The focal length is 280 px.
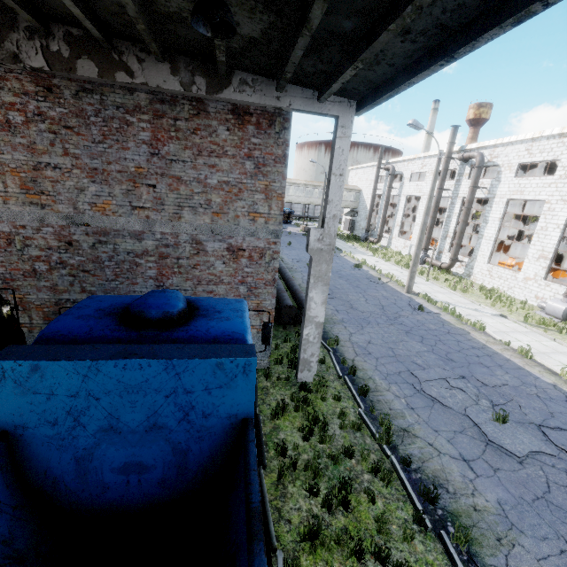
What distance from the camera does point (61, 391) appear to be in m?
3.11

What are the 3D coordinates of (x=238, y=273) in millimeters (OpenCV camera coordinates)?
(-1332, -303, 8438)

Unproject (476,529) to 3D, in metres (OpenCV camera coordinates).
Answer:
(3.64, 4.65, 5.36)

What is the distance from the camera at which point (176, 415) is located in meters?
3.38

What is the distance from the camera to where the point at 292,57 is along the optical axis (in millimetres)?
4777

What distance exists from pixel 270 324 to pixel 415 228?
1254 inches

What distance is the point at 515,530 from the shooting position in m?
5.41

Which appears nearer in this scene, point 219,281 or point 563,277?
point 219,281

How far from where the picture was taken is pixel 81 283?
307 inches

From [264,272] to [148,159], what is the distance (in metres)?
4.22

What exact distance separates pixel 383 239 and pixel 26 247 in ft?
125

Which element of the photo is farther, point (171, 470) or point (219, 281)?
point (219, 281)

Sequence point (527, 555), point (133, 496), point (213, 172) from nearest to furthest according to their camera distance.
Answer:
point (133, 496) < point (527, 555) < point (213, 172)

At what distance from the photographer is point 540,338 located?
14148mm

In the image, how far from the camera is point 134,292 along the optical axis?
319 inches

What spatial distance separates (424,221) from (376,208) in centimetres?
2531

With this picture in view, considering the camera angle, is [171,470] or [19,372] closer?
[19,372]

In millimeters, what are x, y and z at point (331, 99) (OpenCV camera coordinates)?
(1144, -4357, 6719)

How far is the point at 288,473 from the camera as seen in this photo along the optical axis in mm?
5781

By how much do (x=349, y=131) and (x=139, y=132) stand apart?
16.9ft

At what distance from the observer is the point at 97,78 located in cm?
590

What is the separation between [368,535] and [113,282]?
825 centimetres

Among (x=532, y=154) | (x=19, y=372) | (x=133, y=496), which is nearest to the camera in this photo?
(x=19, y=372)
